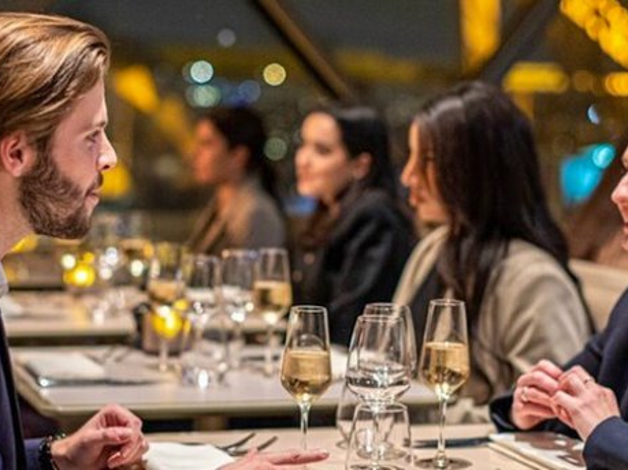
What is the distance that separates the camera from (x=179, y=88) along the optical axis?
290 inches

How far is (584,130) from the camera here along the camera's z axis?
7160 millimetres

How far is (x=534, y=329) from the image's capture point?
382 centimetres

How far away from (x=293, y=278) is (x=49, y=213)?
11.7ft

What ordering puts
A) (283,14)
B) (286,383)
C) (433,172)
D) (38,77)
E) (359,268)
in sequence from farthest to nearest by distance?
1. (283,14)
2. (359,268)
3. (433,172)
4. (286,383)
5. (38,77)

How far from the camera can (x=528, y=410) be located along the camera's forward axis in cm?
291

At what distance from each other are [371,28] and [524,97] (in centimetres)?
76

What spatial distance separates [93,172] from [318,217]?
3.42m

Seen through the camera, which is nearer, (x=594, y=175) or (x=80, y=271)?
(x=80, y=271)

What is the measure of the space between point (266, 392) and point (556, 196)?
12.7ft

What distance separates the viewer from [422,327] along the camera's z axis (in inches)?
166

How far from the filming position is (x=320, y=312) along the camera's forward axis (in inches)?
108

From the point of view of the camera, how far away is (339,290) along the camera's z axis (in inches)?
211

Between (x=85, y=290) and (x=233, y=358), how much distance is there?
1.48 m

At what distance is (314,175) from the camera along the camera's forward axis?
569 centimetres

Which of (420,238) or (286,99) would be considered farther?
(286,99)

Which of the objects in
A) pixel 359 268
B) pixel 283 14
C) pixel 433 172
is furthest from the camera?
pixel 283 14

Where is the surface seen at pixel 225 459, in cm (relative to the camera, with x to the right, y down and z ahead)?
(-15, 38, 264)

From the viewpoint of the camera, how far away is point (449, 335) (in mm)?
2783

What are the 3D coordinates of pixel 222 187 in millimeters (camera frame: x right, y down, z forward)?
(-396, -204, 6810)

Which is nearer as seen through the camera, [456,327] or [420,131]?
[456,327]

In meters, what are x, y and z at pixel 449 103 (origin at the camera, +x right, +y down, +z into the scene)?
(0.36, -0.35, 4.18)

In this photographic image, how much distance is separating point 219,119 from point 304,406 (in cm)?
425
